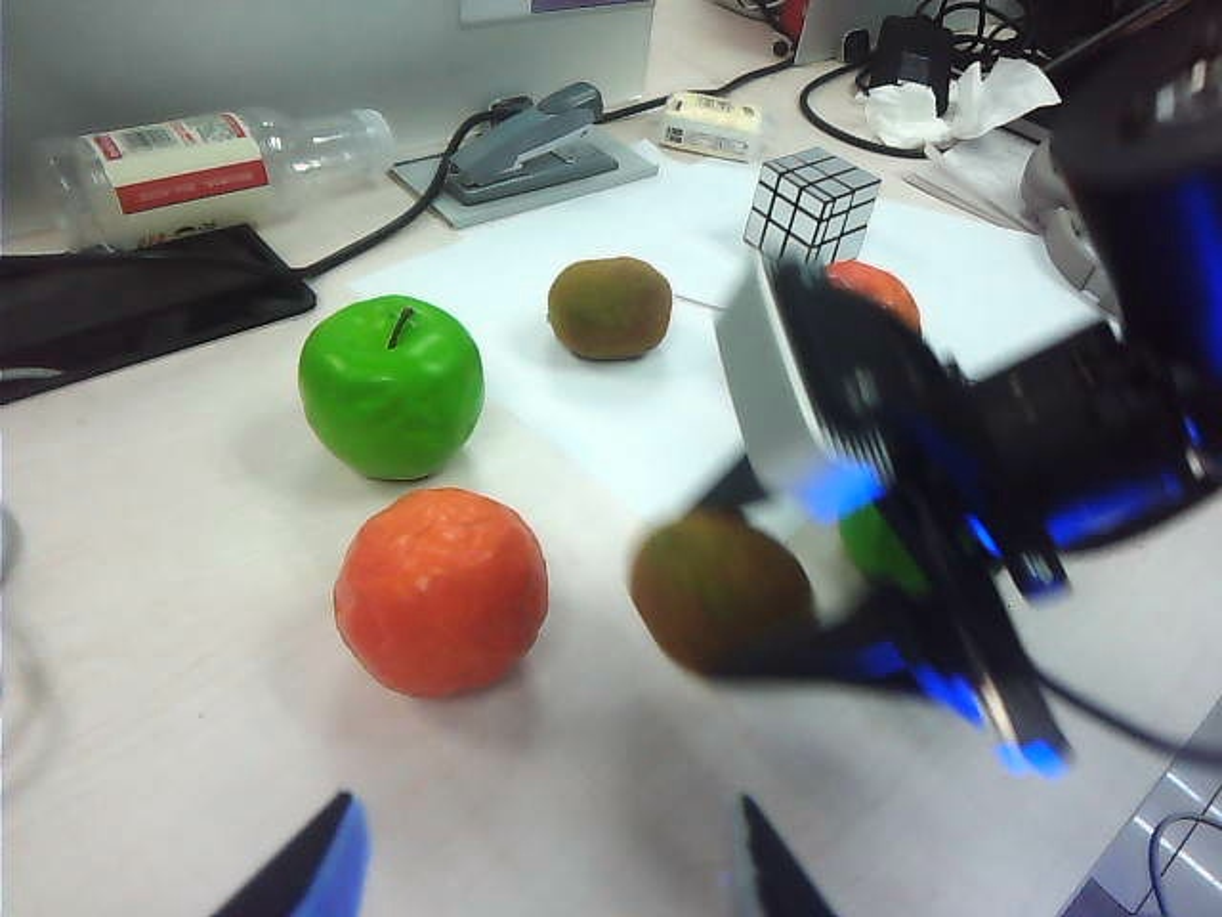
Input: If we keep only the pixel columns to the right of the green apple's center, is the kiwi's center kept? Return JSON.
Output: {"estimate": "yes"}
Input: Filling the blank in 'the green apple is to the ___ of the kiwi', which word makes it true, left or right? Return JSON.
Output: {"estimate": "left"}
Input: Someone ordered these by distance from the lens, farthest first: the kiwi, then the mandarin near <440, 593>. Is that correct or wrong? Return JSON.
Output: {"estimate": "correct"}
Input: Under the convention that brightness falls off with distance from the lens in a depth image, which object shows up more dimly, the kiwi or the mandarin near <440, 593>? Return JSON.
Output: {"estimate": "the kiwi"}
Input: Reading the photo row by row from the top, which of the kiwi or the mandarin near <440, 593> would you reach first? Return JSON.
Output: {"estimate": "the kiwi"}
